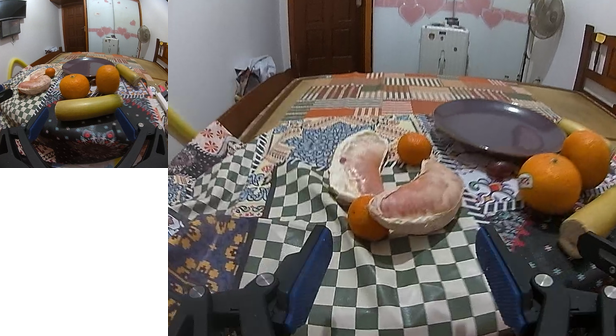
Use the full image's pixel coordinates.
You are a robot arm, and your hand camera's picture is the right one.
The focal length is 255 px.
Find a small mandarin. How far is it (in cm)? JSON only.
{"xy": [365, 218], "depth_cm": 17.7}
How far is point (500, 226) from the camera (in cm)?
19.9
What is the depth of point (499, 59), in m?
2.116
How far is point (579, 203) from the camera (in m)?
0.223
